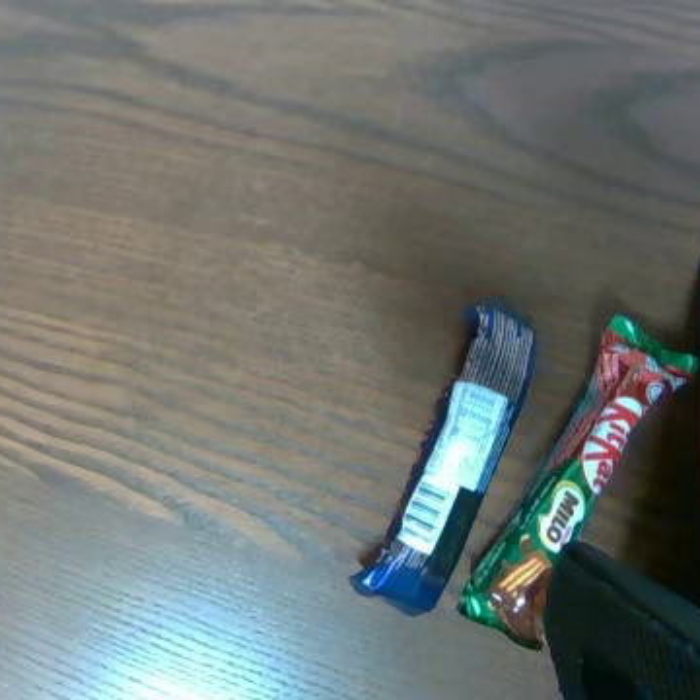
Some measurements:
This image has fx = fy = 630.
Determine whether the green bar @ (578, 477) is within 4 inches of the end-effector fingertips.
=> No
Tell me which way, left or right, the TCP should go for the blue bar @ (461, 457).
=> Right
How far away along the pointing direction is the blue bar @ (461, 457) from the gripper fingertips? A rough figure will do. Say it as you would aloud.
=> Six inches
